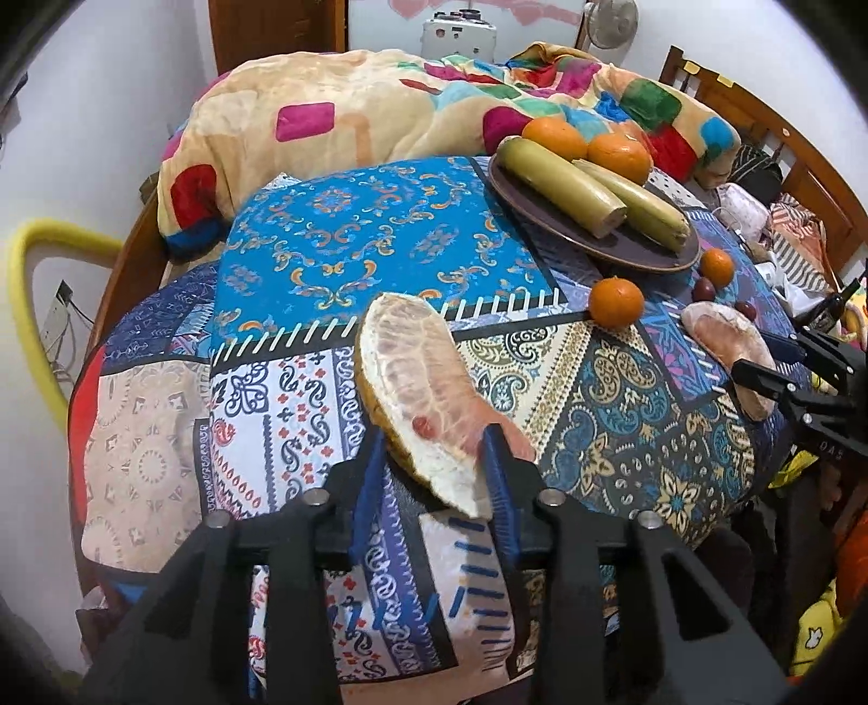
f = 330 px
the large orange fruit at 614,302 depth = 16.2 cm.
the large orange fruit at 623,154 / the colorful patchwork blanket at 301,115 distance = 44.3 cm.
